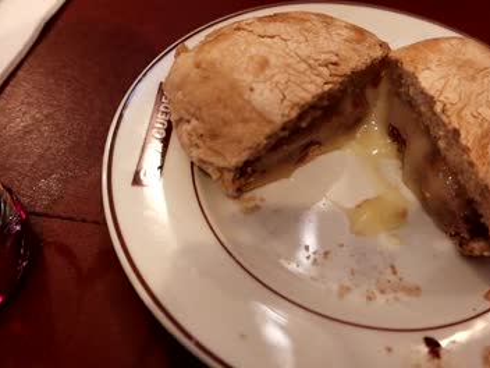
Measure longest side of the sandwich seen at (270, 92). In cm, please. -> ~9.5 cm
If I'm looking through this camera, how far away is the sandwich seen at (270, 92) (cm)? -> ~37.6 cm
